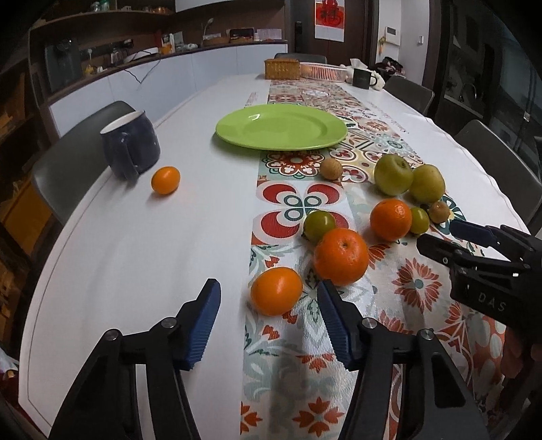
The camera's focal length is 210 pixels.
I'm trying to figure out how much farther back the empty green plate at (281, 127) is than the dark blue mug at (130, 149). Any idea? Approx. 10.3 cm
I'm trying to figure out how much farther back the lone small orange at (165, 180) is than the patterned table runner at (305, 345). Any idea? Approx. 8.8 cm
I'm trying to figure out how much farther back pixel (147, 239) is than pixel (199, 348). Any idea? Approx. 11.0 cm
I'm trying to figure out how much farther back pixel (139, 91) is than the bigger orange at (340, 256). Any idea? Approx. 70.5 cm
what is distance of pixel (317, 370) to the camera Approx. 11.1 cm
